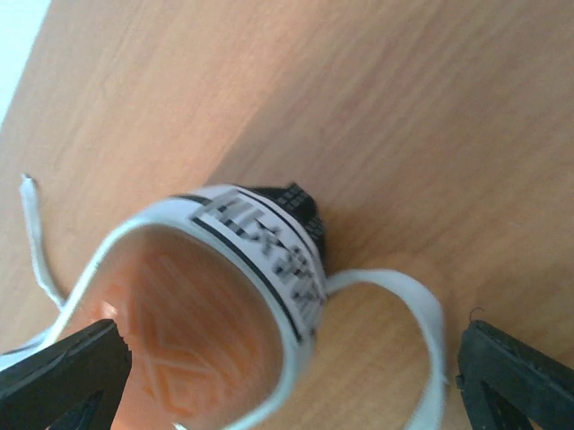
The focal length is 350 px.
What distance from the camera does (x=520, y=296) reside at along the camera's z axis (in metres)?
0.09

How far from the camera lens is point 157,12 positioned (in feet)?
0.74

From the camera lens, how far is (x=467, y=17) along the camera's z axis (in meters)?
0.11

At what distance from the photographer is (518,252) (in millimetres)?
93

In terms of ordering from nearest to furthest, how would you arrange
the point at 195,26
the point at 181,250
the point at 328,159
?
the point at 181,250, the point at 328,159, the point at 195,26

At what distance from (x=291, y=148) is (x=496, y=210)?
7.8 cm

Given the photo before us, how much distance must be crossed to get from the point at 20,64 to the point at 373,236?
0.47m

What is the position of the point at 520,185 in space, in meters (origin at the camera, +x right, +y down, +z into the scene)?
(0.063, -0.008, 0.094)

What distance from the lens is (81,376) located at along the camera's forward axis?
0.242 ft

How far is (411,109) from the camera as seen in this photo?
0.379ft

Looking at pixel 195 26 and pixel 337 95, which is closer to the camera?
pixel 337 95

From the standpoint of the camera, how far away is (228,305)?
83mm

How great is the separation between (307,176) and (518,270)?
7.7cm

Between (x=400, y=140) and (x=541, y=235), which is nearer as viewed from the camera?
(x=541, y=235)

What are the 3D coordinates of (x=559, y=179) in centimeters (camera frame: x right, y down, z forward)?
(7.0, -0.9, 8.9)

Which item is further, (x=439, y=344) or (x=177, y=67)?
(x=177, y=67)

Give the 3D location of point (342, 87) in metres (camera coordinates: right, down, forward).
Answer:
(0.021, -0.048, 0.133)

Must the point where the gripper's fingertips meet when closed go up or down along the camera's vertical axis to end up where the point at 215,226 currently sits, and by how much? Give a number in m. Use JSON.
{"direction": "up", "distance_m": 0.031}

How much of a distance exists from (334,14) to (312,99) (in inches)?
1.37

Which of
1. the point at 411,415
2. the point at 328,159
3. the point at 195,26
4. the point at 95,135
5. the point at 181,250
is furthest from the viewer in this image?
the point at 95,135

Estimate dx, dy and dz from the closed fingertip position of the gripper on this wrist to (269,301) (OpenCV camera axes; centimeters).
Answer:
(-0.5, -1.4, -1.7)

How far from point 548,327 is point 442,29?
0.09 m

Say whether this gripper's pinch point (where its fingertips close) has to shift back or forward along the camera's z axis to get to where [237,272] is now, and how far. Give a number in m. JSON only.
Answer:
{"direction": "back", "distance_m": 0.017}

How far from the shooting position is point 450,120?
4.22 inches

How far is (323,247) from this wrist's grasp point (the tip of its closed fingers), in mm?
39

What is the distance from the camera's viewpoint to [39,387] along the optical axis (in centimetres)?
6.2

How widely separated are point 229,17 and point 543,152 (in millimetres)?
157
